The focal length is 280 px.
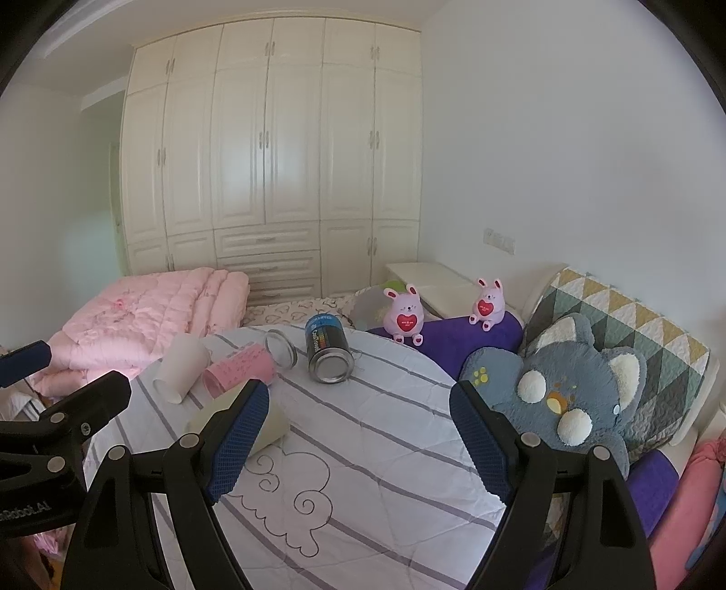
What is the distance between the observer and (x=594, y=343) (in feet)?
1.86

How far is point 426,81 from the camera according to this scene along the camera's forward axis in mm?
1562

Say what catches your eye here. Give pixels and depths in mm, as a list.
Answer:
- beige cup [272,429]: 268 mm
- can [328,348]: 374 mm

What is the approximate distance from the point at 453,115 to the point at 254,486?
6.447 ft

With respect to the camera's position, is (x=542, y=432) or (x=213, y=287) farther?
(x=213, y=287)

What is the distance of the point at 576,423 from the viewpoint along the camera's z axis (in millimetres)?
459

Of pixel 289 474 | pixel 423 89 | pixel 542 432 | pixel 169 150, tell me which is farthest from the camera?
pixel 423 89

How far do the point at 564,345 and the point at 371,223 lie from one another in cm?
168.0

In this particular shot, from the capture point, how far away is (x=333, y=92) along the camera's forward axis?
155.2 cm

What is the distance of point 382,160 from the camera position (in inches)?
72.90

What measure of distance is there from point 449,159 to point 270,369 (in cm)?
174.5

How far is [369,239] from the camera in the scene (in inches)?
81.92

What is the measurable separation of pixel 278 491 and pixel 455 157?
1.84 meters

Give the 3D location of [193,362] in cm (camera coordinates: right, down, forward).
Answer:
(-24.0, 7.5, 35.5)

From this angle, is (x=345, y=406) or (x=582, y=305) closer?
(x=345, y=406)

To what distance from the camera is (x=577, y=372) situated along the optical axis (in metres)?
0.53

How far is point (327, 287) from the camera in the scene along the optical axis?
214.5 centimetres

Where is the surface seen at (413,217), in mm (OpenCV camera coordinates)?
(443, -736, 2088)
